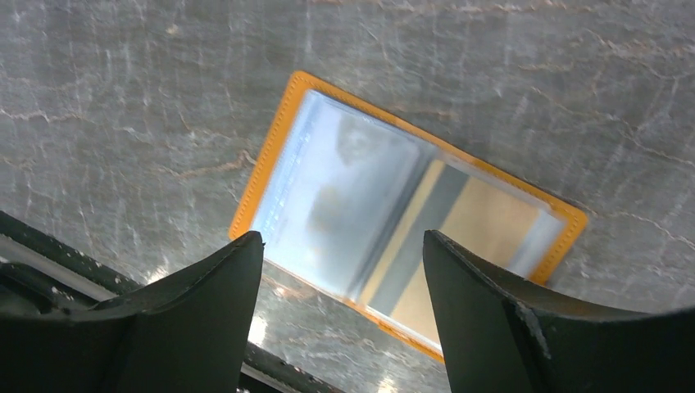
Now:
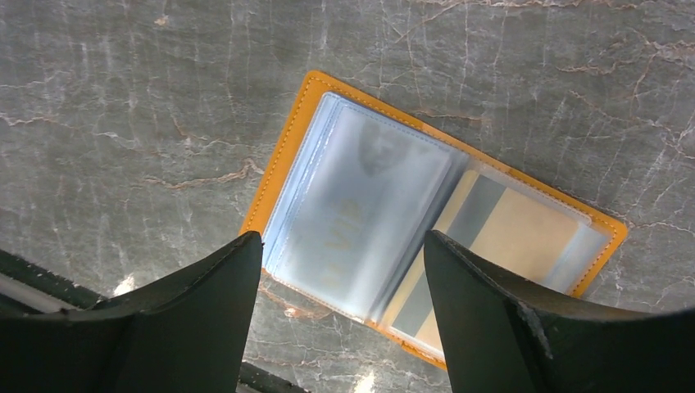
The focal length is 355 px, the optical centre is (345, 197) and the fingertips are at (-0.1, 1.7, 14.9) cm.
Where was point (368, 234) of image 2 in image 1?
[345, 218]
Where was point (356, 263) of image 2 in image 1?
[335, 245]
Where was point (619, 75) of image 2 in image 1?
[577, 73]
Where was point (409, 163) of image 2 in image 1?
[382, 154]
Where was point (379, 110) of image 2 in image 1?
[356, 106]
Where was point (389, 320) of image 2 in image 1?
[366, 300]
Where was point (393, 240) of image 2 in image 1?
[368, 224]
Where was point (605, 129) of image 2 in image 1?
[566, 123]
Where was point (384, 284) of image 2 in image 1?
[361, 265]
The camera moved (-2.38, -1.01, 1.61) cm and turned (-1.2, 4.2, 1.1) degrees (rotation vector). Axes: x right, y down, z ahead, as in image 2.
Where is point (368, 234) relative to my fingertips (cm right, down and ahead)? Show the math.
In image 1: (345, 218)
Lens distortion: small
Corrected for the turn = (345, 218) rotated by (1.2, -4.2, -1.1) degrees = (319, 211)
Shift in x = 319 − 368 = -49 px
Pixels from centre = 319 − 345 = -26 px
Depth = (focal length × move right − pixels from centre × move ahead) ÷ shift = (355 × (-2.38) − (-26) × 1.61) ÷ (-49) = (-844.9 − (-41.86)) ÷ (-49) = -803.04 ÷ (-49) = 16.4 cm
Right of the camera = (x − centre x) × depth ÷ focal length = (368 − 345) × 16.4 ÷ 355 = 1.1 cm
Down from the camera = (y − centre y) × depth ÷ focal length = (234 − 197) × 16.4 ÷ 355 = 1.7 cm
Offset = (right, down, depth) − fingertips = (1.1, 1.7, 16.4) − (-0.1, 1.7, 14.9) = (1.2, 0.0, 1.5) cm
Between the fingers? maybe
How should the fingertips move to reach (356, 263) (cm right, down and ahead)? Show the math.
In image 1: (335, 245)
Lens distortion: small
Corrected for the turn = (335, 245) rotated by (1.2, -4.2, -1.1) degrees = (310, 238)
Shift in x = 310 − 356 = -46 px
Pixels from centre = 310 − 345 = -35 px
Depth = (focal length × move right − pixels from centre × move ahead) ÷ shift = (355 × (-2.38) − (-35) × 1.61) ÷ (-46) = (-844.9 − (-56.35)) ÷ (-46) = -788.55 ÷ (-46) = 17.1 cm
Right of the camera = (x − centre x) × depth ÷ focal length = (356 − 345) × 17.1 ÷ 355 = 0.5 cm
Down from the camera = (y − centre y) × depth ÷ focal length = (263 − 197) × 17.1 ÷ 355 = 3.2 cm
Offset = (right, down, depth) − fingertips = (0.5, 3.2, 17.1) − (-0.1, 1.7, 14.9) = (0.6, 1.5, 2.2) cm
Between the fingers? no
